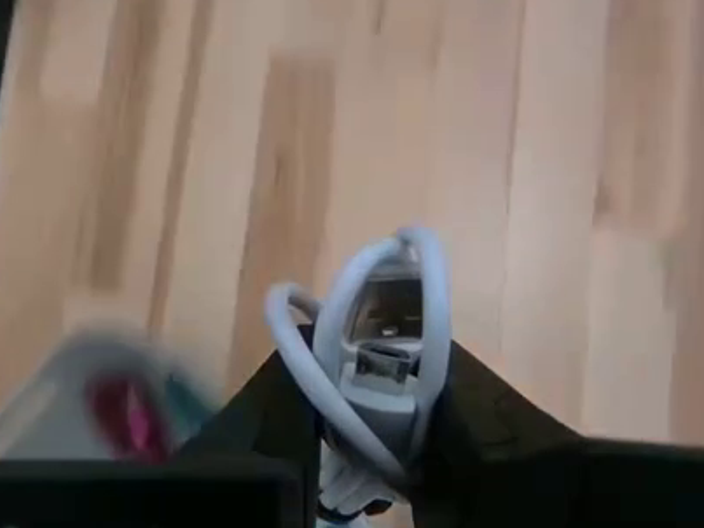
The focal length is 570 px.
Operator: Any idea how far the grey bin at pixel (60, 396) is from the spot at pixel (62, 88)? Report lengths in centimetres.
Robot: roughly 16.3cm
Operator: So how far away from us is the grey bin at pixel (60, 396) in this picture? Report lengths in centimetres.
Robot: Estimated at 27.2cm.
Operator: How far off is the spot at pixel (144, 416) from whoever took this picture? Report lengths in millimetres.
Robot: Close to 275mm.
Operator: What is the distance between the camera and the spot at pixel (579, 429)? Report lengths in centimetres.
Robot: That's 29.8cm.
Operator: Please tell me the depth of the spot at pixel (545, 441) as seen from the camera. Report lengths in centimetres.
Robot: It's 6.4cm away.
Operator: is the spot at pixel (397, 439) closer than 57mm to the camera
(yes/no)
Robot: no
